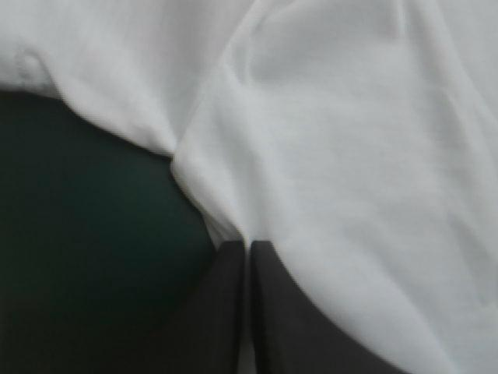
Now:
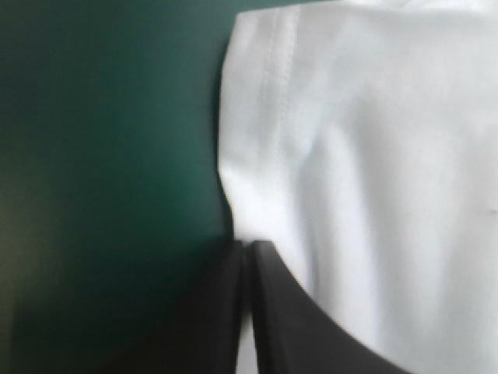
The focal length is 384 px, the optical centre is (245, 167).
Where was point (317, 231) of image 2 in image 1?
out of view
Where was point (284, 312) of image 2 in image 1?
on the gripper
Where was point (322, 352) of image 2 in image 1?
on the gripper
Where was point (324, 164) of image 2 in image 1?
out of view
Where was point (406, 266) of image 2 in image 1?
out of view
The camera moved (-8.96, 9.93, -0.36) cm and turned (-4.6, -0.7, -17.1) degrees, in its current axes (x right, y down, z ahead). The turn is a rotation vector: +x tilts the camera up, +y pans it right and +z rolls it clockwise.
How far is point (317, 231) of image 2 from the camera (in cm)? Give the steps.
Match in image 1: out of view, so can't triangulate
Depth by eye ≈ 12.4 cm
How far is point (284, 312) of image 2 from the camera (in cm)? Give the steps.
Match in image 1: it moves with the camera, so can't triangulate
Depth by eye ≈ 7.8 cm
